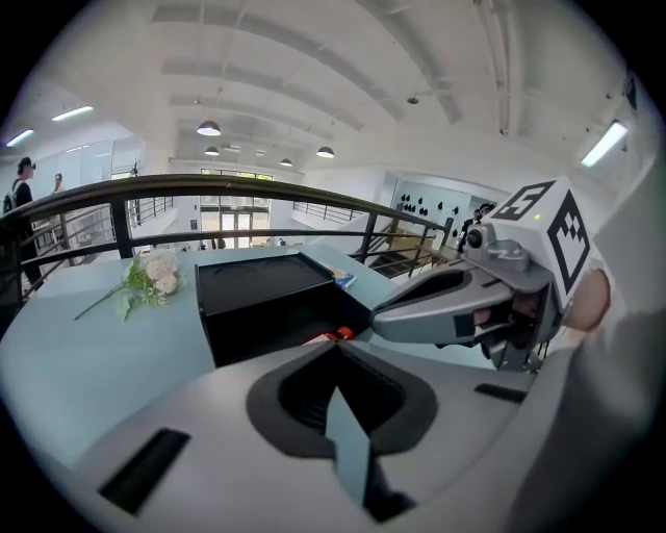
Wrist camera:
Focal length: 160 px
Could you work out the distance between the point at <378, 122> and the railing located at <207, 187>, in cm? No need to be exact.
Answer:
roughly 531 centimeters
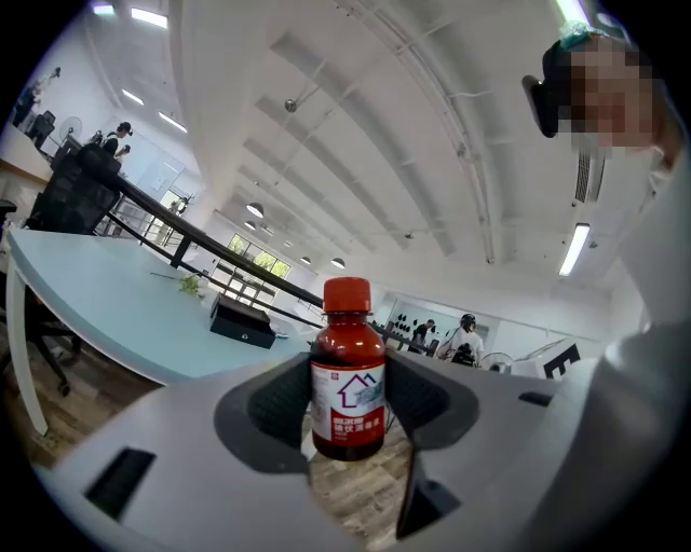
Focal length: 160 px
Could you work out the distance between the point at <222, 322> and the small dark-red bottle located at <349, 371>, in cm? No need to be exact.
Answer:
roughly 58 centimeters
